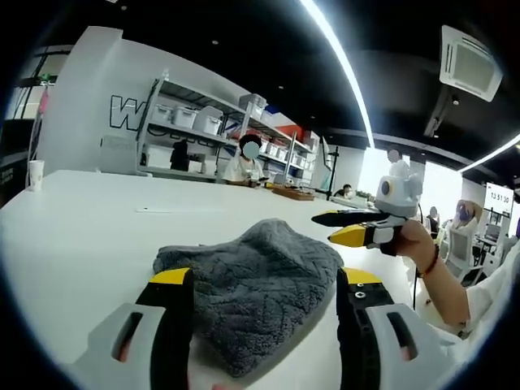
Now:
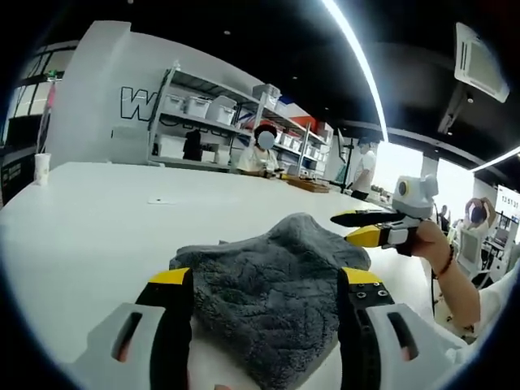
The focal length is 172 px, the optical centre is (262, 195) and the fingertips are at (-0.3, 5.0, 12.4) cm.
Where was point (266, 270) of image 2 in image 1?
[236, 267]
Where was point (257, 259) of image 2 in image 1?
[229, 259]
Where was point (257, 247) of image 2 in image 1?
[230, 248]
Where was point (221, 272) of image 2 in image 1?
[195, 268]
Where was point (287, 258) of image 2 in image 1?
[256, 259]
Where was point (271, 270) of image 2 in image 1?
[240, 267]
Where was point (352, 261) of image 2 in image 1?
[319, 261]
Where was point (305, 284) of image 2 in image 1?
[269, 281]
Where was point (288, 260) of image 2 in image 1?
[257, 260]
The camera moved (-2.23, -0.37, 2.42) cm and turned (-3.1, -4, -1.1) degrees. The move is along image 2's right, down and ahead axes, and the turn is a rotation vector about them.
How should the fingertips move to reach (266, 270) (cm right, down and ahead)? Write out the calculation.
In image 1: (236, 267)
Lens distortion: too large to triangulate
Depth: about 15.6 cm
Right of the camera: about 0.4 cm
Down from the camera: about 7.3 cm
Offset = (right, down, depth) - fingertips = (0.4, 7.3, 15.6) - (-0.3, 5.0, 12.4) = (0.7, 2.3, 3.2) cm
If I closed now, would that point be between the fingertips? no
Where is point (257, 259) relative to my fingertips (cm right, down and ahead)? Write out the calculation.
In image 1: (229, 259)
Lens distortion: too large to triangulate
Depth: about 16.9 cm
Right of the camera: about -0.5 cm
Down from the camera: about 6.6 cm
Offset = (right, down, depth) - fingertips = (-0.5, 6.6, 16.9) - (-0.3, 5.0, 12.4) = (-0.2, 1.6, 4.5) cm
If I closed now, would that point be between the fingertips? no
